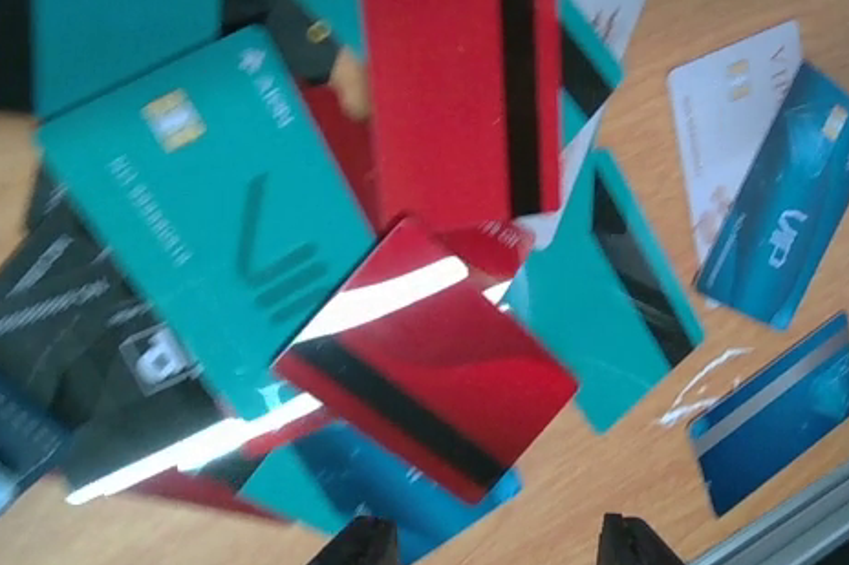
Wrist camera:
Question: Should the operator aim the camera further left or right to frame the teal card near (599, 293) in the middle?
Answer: right

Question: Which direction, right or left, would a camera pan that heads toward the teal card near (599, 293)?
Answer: right

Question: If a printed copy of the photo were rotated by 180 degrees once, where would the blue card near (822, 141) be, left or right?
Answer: left

